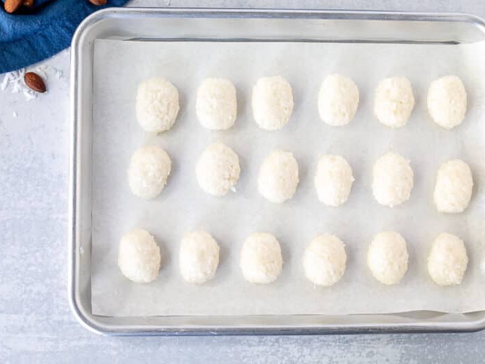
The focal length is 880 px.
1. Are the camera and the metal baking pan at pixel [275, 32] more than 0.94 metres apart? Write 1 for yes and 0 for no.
0
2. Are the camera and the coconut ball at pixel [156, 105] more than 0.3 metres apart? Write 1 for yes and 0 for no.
1
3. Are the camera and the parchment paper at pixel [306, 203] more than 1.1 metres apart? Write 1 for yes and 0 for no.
0
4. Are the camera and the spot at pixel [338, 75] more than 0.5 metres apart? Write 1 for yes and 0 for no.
1
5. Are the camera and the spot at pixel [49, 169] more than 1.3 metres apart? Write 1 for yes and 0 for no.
0
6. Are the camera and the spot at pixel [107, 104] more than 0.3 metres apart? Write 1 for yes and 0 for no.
1
